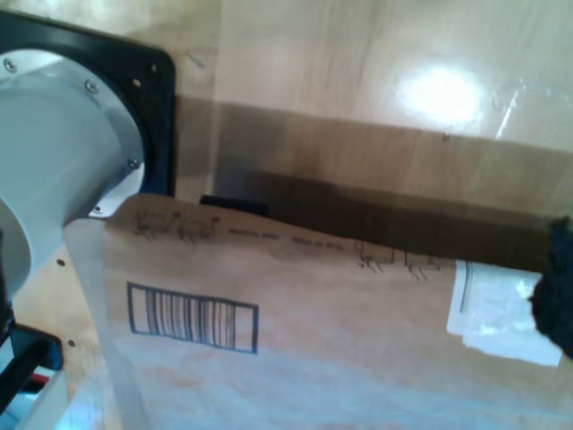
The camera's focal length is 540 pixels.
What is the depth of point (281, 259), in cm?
28.3
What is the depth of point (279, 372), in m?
0.323
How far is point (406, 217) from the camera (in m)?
0.361
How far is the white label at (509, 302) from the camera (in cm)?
27.9
